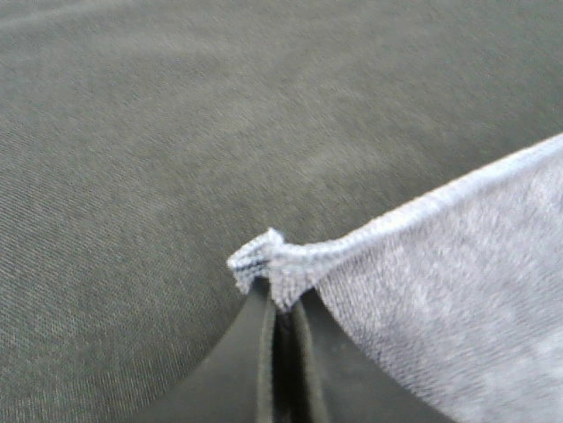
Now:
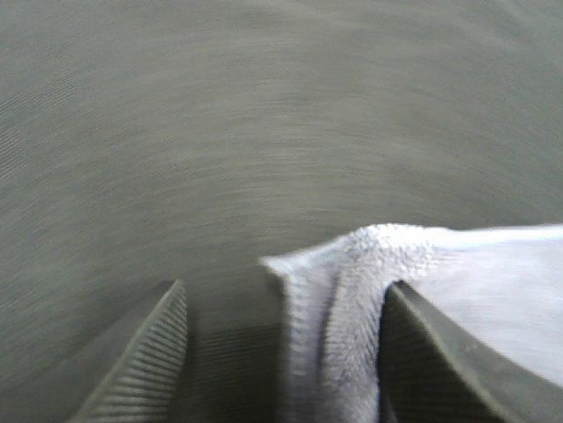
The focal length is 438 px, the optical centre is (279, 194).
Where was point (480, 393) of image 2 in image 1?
on the gripper
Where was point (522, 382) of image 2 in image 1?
on the gripper
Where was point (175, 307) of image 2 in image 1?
on the gripper
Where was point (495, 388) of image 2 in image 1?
on the gripper
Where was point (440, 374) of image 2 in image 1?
on the gripper
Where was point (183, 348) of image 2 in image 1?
on the gripper
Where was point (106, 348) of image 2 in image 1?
on the gripper
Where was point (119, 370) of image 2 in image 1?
on the gripper
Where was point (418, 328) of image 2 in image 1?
on the gripper
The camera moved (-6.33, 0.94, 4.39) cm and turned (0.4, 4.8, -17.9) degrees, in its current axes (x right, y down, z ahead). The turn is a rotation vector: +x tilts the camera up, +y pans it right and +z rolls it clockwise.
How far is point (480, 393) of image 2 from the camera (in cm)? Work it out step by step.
Same point in image 1: it moves with the camera, so can't triangulate
Estimated depth ~ 6.7 cm
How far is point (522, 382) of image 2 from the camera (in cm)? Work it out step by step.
Same point in image 1: it moves with the camera, so can't triangulate
Estimated depth ~ 7.1 cm
